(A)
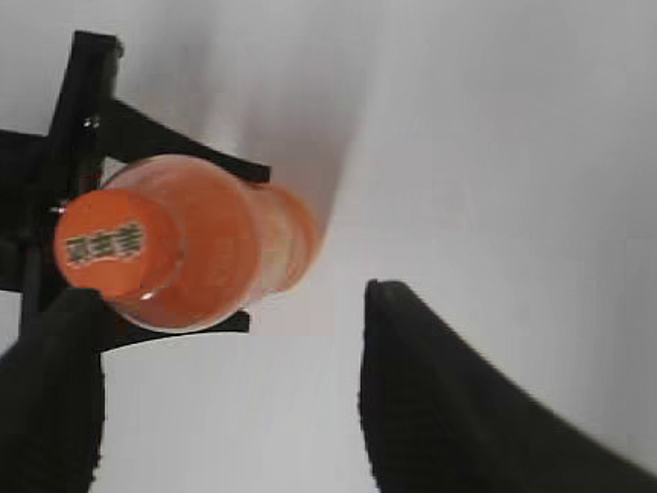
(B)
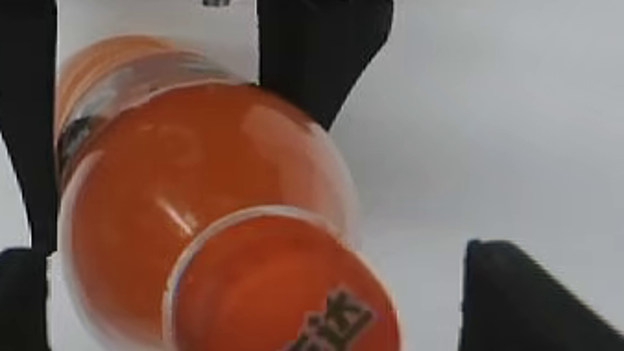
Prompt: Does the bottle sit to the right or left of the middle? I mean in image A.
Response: Left

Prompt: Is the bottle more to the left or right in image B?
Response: Left

